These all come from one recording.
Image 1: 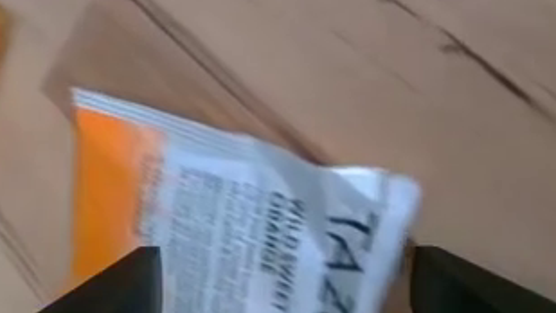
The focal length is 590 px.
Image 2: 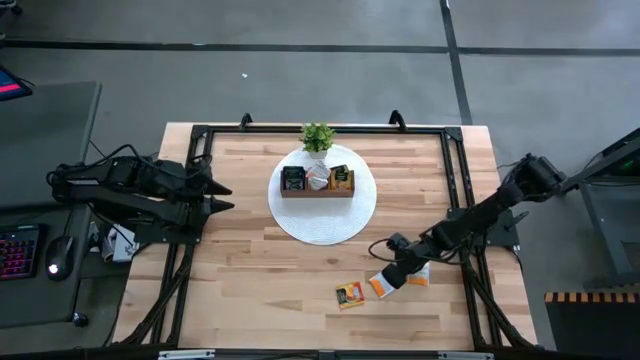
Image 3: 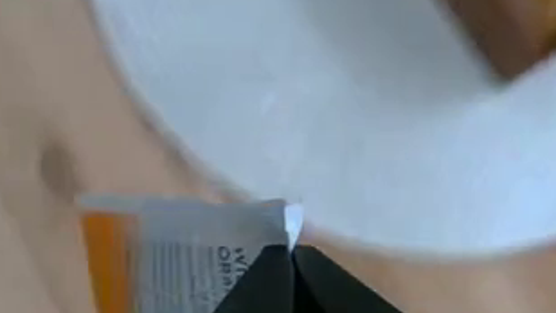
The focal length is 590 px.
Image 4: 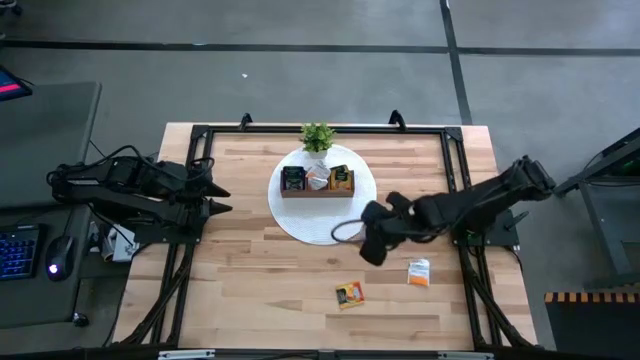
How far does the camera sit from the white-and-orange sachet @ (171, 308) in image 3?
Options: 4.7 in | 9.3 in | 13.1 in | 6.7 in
4.7 in
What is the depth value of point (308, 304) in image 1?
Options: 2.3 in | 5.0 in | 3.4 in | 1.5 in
5.0 in
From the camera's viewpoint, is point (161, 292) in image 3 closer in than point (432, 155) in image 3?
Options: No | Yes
Yes
